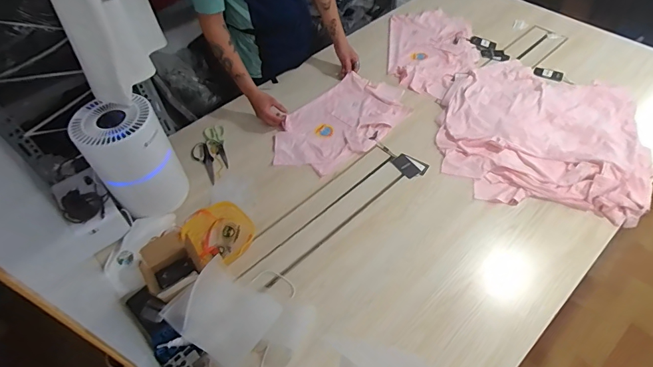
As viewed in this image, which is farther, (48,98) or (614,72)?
(614,72)

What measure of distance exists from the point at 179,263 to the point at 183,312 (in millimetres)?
145

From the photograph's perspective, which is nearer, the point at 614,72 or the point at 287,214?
the point at 287,214

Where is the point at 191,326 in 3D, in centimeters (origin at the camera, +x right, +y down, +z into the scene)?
(-31.6, 33.3, 91.2)

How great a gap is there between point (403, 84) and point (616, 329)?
134.1cm

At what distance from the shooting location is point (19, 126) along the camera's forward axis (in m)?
1.076

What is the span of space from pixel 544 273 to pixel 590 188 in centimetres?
31.0

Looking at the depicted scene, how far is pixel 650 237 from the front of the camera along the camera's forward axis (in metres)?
1.863

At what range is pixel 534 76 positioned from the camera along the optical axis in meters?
1.454

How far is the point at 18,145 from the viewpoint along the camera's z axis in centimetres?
106.9

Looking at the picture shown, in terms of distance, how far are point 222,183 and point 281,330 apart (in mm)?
510

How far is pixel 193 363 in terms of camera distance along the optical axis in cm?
86.3

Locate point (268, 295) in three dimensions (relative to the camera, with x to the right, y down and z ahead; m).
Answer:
(-0.147, 0.283, 0.985)

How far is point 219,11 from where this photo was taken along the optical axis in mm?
1192

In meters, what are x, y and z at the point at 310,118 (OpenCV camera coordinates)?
(-0.054, -0.225, 1.355)

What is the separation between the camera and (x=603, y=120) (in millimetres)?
1275

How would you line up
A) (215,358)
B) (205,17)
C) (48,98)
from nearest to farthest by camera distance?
1. (215,358)
2. (48,98)
3. (205,17)

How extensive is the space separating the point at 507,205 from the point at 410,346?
51.4cm

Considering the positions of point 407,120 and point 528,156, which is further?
point 407,120

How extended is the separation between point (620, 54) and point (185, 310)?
70.65 inches

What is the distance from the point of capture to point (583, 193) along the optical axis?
110.7 cm

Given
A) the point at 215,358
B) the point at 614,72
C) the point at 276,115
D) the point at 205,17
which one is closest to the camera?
the point at 215,358

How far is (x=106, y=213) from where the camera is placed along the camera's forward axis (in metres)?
1.023
